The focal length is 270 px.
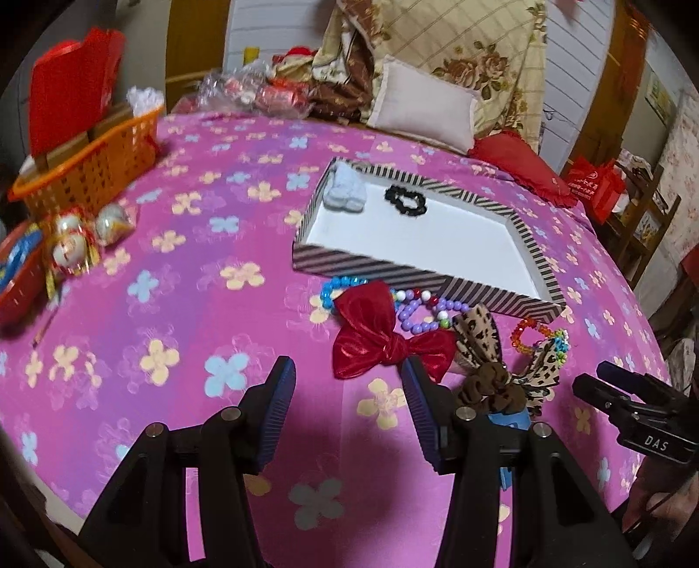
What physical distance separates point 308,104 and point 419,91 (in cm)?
41.5

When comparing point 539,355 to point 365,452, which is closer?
point 365,452

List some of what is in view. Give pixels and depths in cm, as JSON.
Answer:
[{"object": "pink flowered bedspread", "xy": [184, 306], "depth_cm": 21.0}, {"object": "red bow", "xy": [385, 337], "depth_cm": 20.5}]

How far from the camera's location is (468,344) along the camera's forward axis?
0.21m

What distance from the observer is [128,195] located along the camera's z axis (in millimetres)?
306

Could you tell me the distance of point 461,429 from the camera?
69 mm

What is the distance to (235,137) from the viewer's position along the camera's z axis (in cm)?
49.0

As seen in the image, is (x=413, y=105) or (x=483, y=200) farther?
(x=413, y=105)

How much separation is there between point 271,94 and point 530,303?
0.91 meters

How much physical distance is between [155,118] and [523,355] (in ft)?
2.16

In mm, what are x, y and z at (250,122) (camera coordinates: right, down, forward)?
(-268, -459, 581)

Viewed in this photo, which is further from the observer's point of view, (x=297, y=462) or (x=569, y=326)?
(x=569, y=326)

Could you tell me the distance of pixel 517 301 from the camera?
9.91 inches

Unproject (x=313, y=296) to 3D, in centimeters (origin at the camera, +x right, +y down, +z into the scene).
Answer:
(-3.3, 0.2, 24.5)

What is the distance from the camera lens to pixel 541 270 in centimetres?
31.2

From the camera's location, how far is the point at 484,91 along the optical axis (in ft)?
2.54

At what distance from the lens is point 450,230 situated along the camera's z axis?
361 millimetres

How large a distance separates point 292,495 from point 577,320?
0.43 m
